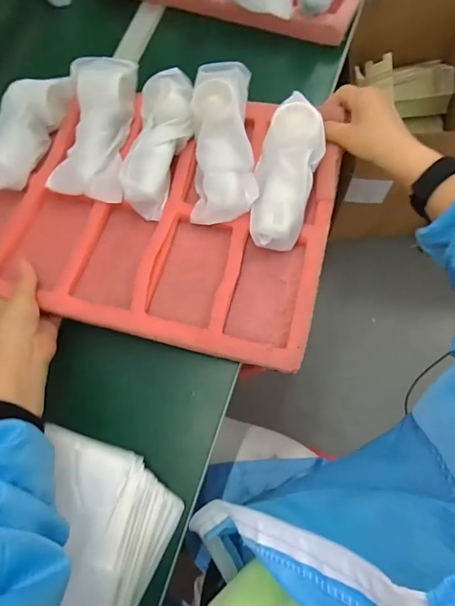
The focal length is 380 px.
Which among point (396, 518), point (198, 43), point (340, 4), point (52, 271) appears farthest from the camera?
point (198, 43)

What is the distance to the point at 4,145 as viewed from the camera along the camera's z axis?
46.7 centimetres

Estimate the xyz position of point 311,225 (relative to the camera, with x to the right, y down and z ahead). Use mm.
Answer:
(102, -94, 463)

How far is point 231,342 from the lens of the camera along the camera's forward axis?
422 mm

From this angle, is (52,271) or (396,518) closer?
(396,518)

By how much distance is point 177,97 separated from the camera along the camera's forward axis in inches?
18.56

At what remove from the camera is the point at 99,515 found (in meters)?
0.370

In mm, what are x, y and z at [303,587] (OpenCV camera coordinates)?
(41, 154, 208)

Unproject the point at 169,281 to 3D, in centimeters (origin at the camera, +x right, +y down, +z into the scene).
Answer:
(-7.0, -2.6, 46.5)

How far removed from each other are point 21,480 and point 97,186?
33.6 cm

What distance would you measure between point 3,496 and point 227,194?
14.13 inches

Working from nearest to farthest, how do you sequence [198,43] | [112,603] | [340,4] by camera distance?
[112,603]
[340,4]
[198,43]

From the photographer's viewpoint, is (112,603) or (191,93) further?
(191,93)

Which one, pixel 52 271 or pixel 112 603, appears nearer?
pixel 112 603

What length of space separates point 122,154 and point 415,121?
0.853 metres

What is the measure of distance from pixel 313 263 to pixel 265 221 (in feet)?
0.243

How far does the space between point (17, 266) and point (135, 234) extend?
5.57 inches

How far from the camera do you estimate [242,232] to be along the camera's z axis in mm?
464

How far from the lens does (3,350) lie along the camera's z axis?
0.363 meters

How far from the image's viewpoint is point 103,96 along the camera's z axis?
48.5 cm

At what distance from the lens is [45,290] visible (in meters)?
0.434

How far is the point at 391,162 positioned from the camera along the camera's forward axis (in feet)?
1.372

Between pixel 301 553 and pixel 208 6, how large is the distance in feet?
2.258
